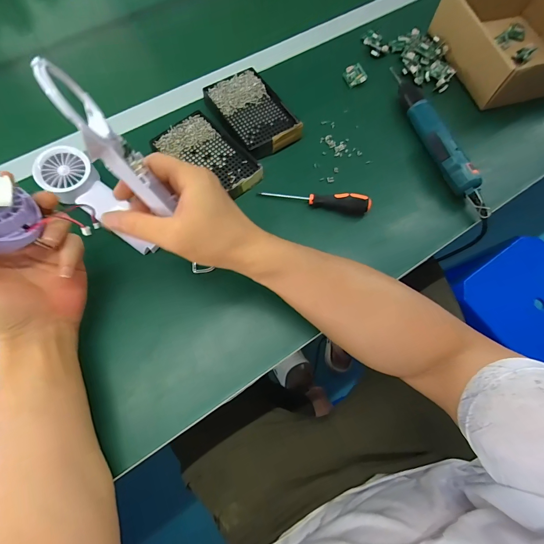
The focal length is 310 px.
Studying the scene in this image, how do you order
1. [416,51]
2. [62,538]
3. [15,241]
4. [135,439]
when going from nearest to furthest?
[62,538], [15,241], [135,439], [416,51]

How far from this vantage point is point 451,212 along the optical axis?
0.432 m

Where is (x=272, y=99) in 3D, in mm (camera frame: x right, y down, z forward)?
(0, -261, 463)

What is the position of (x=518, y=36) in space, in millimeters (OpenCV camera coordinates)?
(426, -406, 528)

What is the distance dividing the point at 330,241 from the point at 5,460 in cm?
40.2

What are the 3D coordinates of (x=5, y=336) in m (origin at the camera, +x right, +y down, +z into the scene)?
(-0.231, 0.056, 0.265)

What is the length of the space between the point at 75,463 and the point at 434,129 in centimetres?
56.0

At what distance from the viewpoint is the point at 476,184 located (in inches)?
15.79

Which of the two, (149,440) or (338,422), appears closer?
(149,440)

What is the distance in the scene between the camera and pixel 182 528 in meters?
0.961

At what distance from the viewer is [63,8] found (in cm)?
65.4

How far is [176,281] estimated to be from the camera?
385 mm

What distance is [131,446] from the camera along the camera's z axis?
313 millimetres

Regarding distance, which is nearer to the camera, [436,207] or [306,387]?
[436,207]

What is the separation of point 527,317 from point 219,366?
3.415 feet

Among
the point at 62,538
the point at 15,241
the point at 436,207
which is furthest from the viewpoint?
the point at 436,207

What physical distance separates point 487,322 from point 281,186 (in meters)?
1.029

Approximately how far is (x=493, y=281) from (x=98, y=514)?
113.0cm

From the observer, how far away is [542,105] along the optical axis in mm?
501

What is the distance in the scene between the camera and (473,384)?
0.280 m

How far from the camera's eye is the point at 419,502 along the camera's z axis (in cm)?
33.6

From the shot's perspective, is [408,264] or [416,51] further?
[416,51]

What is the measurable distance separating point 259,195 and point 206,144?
4.20 inches
